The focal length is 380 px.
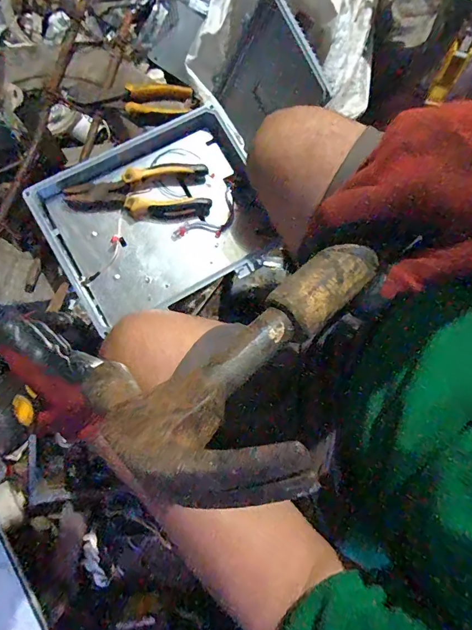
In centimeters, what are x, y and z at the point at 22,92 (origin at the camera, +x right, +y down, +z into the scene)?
(-31.2, -32.5, 54.3)

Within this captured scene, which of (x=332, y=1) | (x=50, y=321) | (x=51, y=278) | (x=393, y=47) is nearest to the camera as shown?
(x=50, y=321)

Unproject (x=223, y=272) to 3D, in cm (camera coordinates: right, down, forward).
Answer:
(-1.7, -5.5, 48.7)

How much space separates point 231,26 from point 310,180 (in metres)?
0.487

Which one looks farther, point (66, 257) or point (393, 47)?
point (393, 47)

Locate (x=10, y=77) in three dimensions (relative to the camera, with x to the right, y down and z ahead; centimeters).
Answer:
(-32.6, -34.1, 53.5)

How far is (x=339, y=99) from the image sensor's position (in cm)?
73.2

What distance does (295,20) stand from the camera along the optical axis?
0.611 metres

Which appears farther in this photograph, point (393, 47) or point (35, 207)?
point (393, 47)

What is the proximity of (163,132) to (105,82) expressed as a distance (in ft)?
0.508

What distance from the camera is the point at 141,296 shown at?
492 millimetres

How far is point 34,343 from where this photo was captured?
0.238 meters

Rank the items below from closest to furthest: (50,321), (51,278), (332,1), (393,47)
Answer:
1. (50,321)
2. (51,278)
3. (332,1)
4. (393,47)

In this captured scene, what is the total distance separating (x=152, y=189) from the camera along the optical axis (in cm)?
50.9

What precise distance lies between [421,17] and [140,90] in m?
0.548

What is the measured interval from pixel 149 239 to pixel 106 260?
0.062 meters

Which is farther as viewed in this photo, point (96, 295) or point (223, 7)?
point (223, 7)

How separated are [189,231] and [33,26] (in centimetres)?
81.1

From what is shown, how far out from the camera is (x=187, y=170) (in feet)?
1.634

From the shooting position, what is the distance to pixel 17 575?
624mm

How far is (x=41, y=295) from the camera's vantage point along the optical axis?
492 millimetres

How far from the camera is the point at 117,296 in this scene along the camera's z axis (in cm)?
48.5

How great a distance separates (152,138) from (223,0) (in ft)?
1.180
